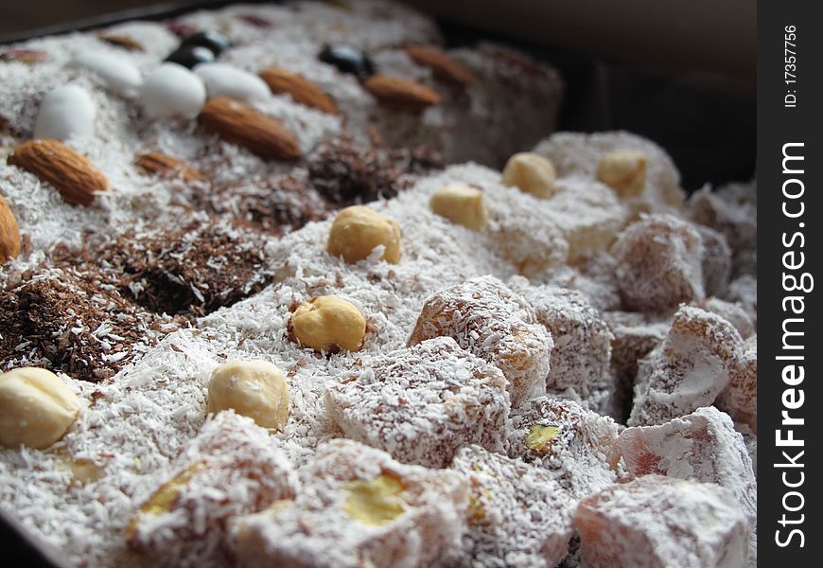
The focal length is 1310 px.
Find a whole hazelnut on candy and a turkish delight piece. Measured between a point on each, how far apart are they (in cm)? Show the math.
Whole hazelnut on candy: pixel (327, 325), depth ≈ 25.5 cm
Turkish delight piece: pixel (422, 403), depth ≈ 23.0 cm
Offset across the image ≈ 2.2 cm
Depth offset = 25.5 - 23.0 = 2.5 cm
Straight-line distance = √(offset across the image² + depth offset²) = √(2.2² + 2.5²) = 3.3 cm
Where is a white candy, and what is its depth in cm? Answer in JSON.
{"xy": [111, 71], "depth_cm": 31.9}
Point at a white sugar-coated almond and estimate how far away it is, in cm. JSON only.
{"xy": [232, 82], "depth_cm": 32.5}
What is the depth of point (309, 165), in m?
0.32
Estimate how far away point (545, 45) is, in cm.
41.2
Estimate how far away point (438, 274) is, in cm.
28.0
